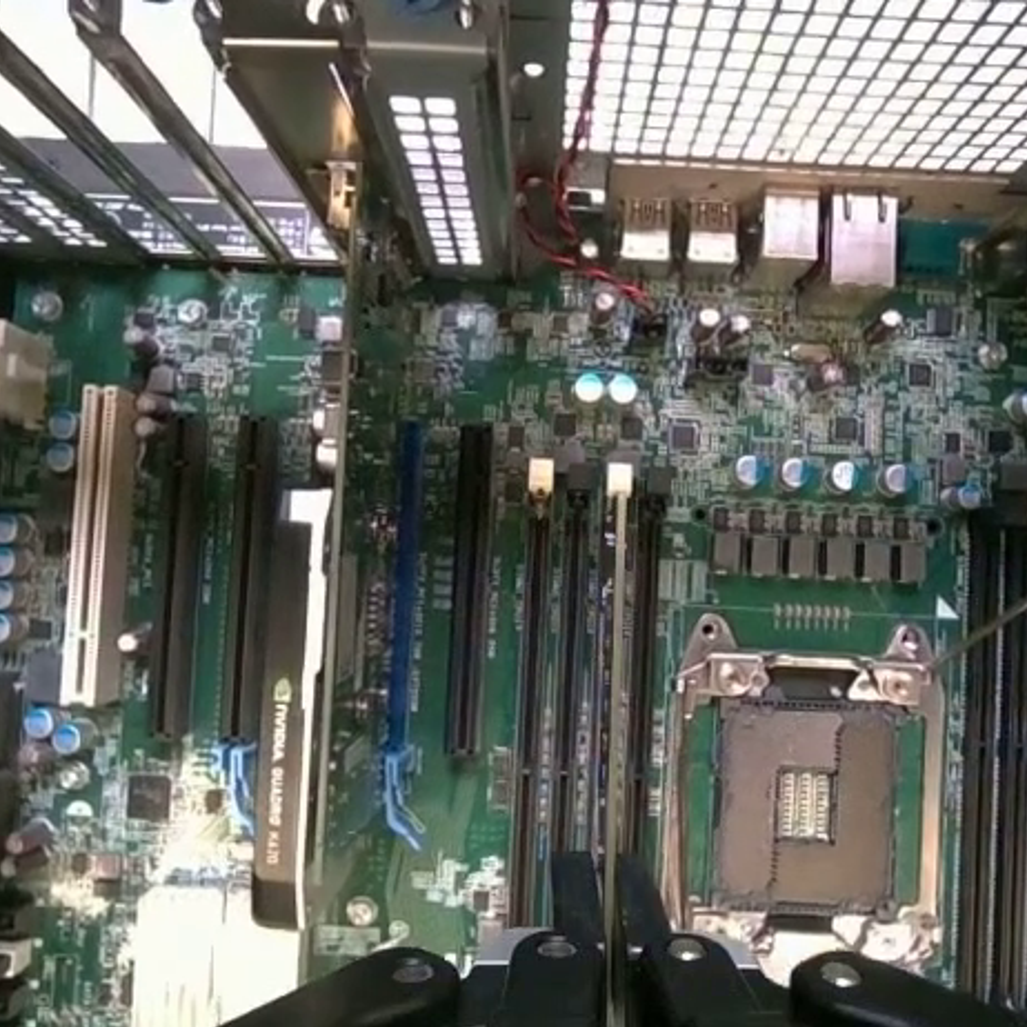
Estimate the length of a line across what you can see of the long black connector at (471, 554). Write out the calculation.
Actual span ~ 9.0 cm
Edge pixels: (462, 757), (478, 426)
Apparent span = sqrt((478 - 462)**2 + (757 - 426)**2) = 331 px
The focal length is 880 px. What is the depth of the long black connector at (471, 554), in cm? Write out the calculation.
Depth = focal length * actual span / apparent span = 880 * 9.0 / 331 = 23.9 cm
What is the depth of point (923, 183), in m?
0.21
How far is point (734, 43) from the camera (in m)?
0.16
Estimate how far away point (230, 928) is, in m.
0.23
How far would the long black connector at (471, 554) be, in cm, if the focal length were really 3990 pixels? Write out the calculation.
Depth = focal length * actual span / apparent span = 3990 * 9.0 / 331 = 108.5 cm
